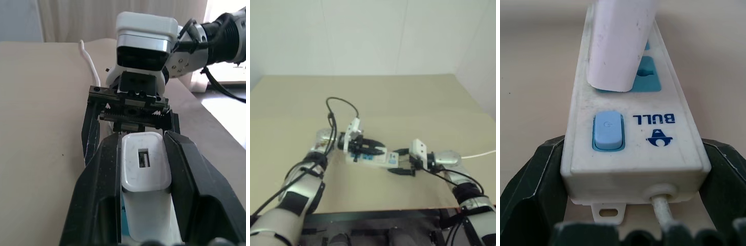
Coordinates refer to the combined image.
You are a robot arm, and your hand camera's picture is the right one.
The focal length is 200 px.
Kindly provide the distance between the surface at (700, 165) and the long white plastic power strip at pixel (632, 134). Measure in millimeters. That's roughly 27 millimeters.
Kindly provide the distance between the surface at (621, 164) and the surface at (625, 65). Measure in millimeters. That's roughly 42 millimeters.
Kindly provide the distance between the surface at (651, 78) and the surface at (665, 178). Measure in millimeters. That's roughly 52 millimeters.
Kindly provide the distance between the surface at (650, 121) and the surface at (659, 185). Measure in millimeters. That's roughly 26 millimeters.
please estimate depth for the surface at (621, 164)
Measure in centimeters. It's 7.2 centimeters away.
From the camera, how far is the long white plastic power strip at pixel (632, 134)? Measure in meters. Roughly 0.081 meters from the viewpoint.
